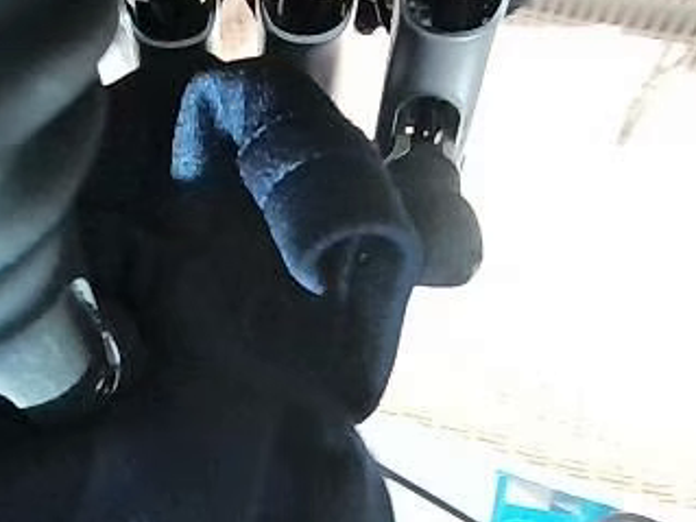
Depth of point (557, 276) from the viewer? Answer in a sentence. Point (557, 276) sits 421mm from the camera.
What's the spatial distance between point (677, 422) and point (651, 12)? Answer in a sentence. Measured point to point, point (677, 422) and point (651, 12) are 251mm apart.
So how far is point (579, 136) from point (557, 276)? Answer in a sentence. The estimated distance from point (557, 276) to point (579, 136) is 86mm.
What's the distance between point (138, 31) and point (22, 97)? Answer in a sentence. A string stretched from point (138, 31) to point (22, 97) would measure 83mm.
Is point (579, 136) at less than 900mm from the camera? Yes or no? yes
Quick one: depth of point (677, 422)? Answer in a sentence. The range from the camera to point (677, 422) is 463mm.
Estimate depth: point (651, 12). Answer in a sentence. From the viewpoint of this photo, point (651, 12) is 334mm away.
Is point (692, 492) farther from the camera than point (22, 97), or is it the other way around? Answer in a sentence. In terms of distance to the camera, between point (692, 492) and point (22, 97) the larger belongs to point (692, 492).
